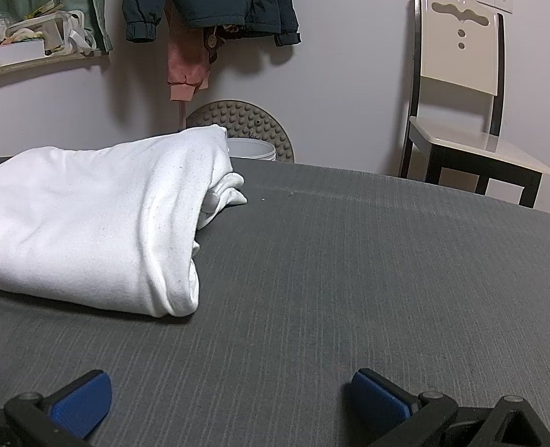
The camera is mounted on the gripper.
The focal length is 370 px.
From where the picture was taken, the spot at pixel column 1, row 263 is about 15 cm away.
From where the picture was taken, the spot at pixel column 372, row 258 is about 21 cm away.
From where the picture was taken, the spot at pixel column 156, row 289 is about 14 cm away.
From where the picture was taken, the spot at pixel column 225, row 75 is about 135 cm away.
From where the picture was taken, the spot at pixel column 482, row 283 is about 20 cm away.
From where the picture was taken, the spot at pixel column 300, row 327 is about 16 cm away.
